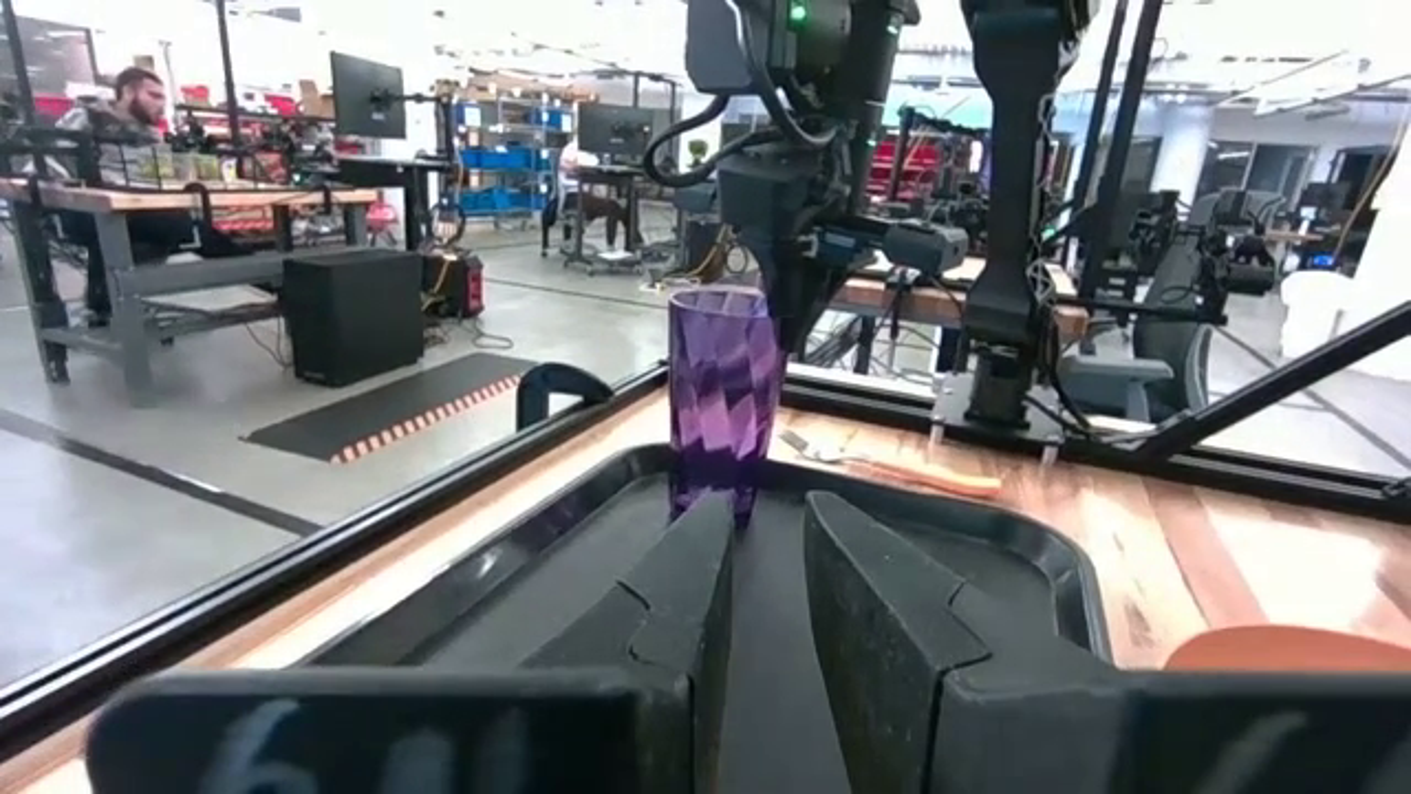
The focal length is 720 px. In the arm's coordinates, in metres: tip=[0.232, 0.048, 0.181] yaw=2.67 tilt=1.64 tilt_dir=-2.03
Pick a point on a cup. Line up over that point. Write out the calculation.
Cup: pixel (724, 400)
Going straight down, the gripper lands: below the image
Offset right in the image ≈ 0.002 m
Offset up in the image ≈ 0.366 m
Image right, in the arm's axes = (cos(yaw), sin(yaw)) = (cos(2.67), sin(2.67)) = (-0.891, 0.454)
Image up, in the arm's axes = (-sin(yaw), cos(yaw)) = (-0.454, -0.891)
Move = offset right · image right + offset up · image up = 0.002 · (-0.891, 0.454) + 0.366 · (-0.454, -0.891) = (-0.168, -0.325) m
New position = tip + move = (0.232, 0.048) + (-0.168, -0.325) = (0.064, -0.277) m
Length of the move = √((-0.168)² + (-0.325)²) = 0.366 m
Lined up before the move (within 0.02 m)? 0.366 ≥ 0.02, so no
